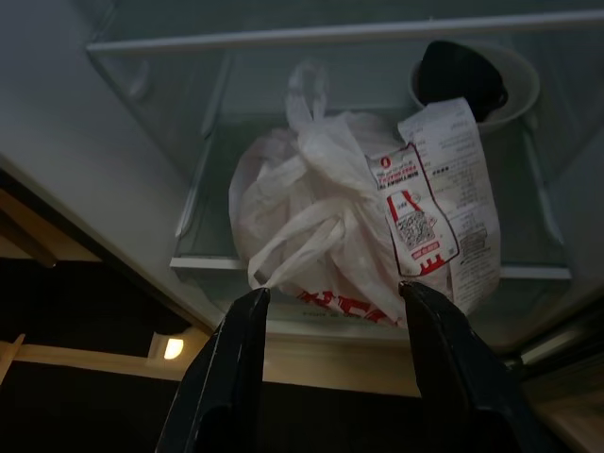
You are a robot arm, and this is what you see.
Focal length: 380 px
(1) Is pixel (77, 68) farther from the camera than the small bowl at (495, 80), or is it the other way around?
Solution: the small bowl at (495, 80)
(2) Is the distance from the camera to pixel (386, 301) smaller than the distance from the camera to pixel (515, 150)? True or false?
Solution: true
(3) Say how far the small bowl at (495, 80) is from pixel (189, 343). I need it in mm. No need to be exact.
Solution: 674mm
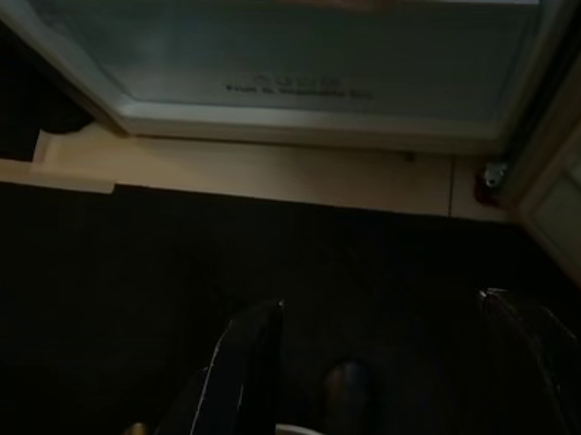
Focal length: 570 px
(4) Is pixel (201, 427) farther from the camera than the dark floor mat at (92, 277), or is it the other way around?
Solution: the dark floor mat at (92, 277)
(5) Is the distance from the camera to pixel (564, 158) smaller than the distance from the camera to pixel (396, 297)? True or false?
Solution: true
(6) Say how far pixel (108, 215) is from the dark floor mat at (92, 277). I need it in mm. No need to be exact.
Solution: 85mm
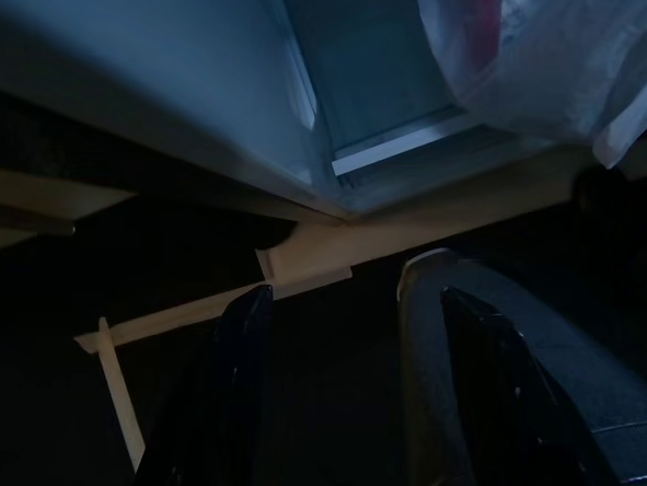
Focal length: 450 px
(7) Is pixel (182, 334) farther from the camera than the white bag at (547, 49), or is it the other way around?
Solution: pixel (182, 334)
(8) Is the distance from the camera to pixel (263, 330) smaller than the distance from the camera to pixel (620, 148)? True or false?
Solution: true
(9) Say how far pixel (182, 334) is from the white bag at (547, 49). I need it in mm. No need to be exact.
Solution: 639mm
